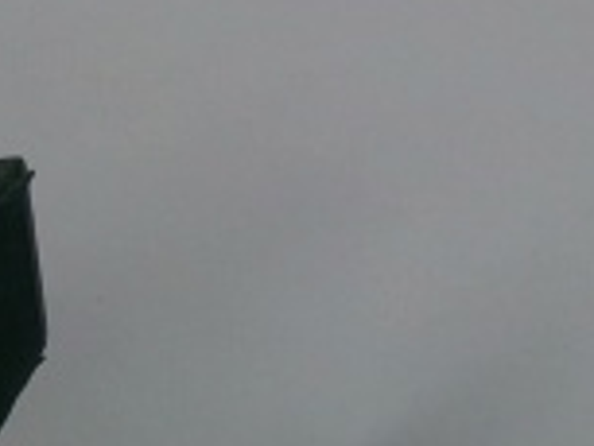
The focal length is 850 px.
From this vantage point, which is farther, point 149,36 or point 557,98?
point 149,36

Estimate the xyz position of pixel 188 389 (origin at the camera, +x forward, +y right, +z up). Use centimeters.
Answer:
(17.2, -2.1, -3.2)

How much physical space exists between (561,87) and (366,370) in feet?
0.354

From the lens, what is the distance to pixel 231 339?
17.9cm

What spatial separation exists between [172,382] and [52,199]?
2.40 inches

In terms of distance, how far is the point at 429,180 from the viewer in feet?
0.684

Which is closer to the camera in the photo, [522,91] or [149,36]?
[522,91]

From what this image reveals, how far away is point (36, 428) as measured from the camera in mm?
168

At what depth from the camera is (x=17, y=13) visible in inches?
10.25

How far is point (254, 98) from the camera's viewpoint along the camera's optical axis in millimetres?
231

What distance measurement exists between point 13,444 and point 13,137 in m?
0.088

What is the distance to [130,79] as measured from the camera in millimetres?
237

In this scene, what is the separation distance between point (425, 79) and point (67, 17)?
111mm

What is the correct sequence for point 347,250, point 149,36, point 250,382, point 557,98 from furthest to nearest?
point 149,36
point 557,98
point 347,250
point 250,382

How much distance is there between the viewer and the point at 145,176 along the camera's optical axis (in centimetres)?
21.2

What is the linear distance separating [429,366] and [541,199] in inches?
2.22

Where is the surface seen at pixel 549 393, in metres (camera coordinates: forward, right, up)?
(0.169, 0.050, -0.034)

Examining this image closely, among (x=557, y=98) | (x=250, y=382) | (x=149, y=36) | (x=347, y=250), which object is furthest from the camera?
(x=149, y=36)

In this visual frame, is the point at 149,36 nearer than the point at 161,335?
No

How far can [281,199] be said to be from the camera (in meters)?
0.206

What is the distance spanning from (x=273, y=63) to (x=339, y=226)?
6.5 centimetres

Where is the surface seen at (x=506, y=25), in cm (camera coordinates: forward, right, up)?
(25.2, 6.5, 6.1)

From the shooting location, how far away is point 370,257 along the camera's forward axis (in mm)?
193
